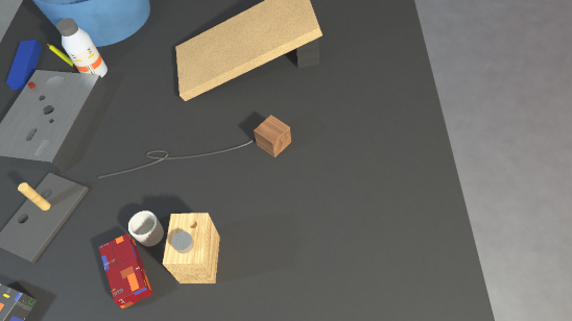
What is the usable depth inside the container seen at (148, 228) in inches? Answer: about 1.1 inches
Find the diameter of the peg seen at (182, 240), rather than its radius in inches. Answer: about 0.9 inches
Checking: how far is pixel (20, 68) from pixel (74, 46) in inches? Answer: about 6.0 inches
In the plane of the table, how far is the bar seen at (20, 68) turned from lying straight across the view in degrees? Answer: about 84°
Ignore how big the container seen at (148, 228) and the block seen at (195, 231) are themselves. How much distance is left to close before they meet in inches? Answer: about 1.3 inches
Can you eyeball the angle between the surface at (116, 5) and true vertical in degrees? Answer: about 7°
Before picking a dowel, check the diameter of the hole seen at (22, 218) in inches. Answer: about 0.6 inches
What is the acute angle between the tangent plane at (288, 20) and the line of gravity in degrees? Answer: about 71°
